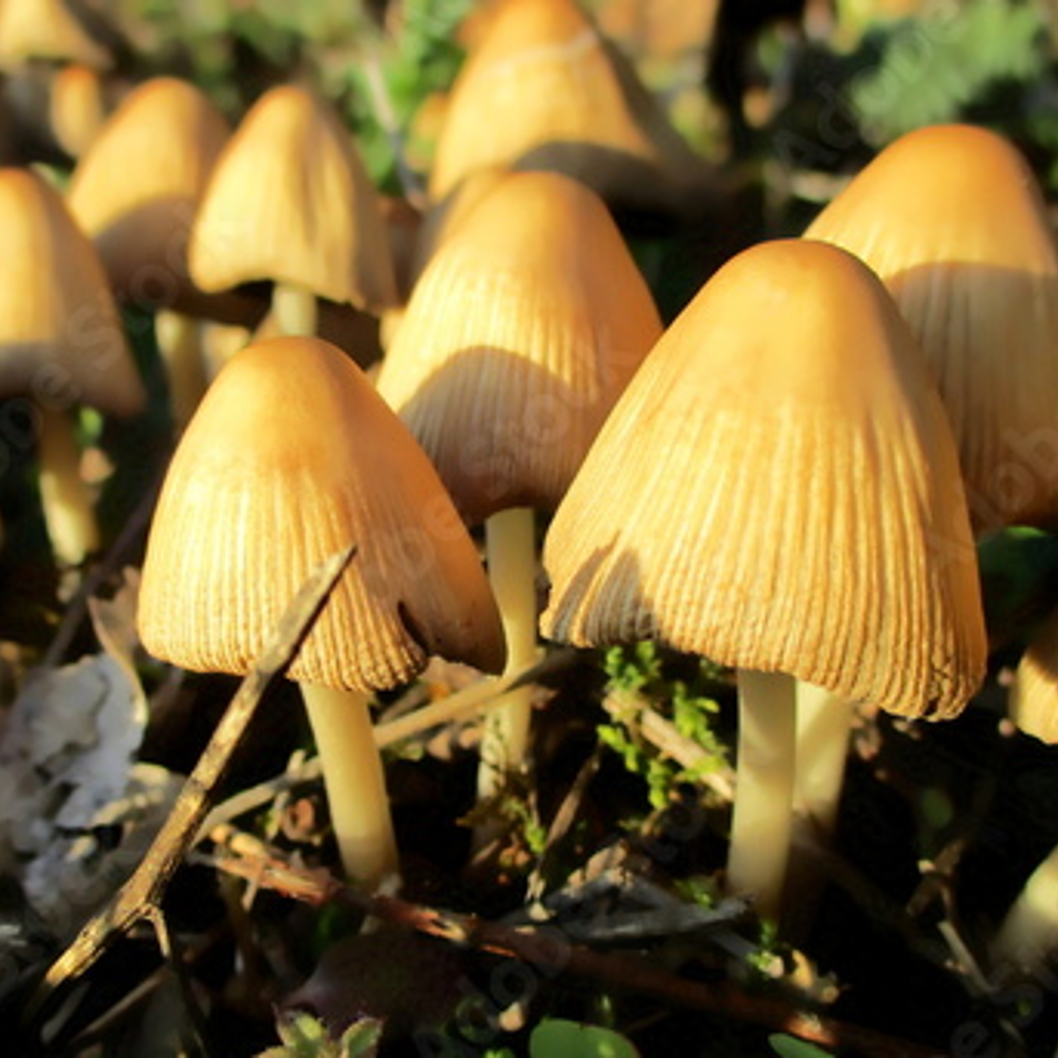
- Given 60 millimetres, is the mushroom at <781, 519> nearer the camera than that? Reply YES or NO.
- NO
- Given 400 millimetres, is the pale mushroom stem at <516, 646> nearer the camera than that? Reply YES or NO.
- YES
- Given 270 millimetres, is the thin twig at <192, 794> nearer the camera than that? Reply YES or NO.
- YES
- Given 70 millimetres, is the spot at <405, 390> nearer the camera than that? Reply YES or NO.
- NO
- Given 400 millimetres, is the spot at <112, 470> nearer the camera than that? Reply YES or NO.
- YES
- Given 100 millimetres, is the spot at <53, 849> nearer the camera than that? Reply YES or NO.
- NO
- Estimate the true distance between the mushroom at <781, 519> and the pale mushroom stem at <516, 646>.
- Approximately 50 millimetres.
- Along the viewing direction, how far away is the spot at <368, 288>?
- The depth is 192 millimetres.
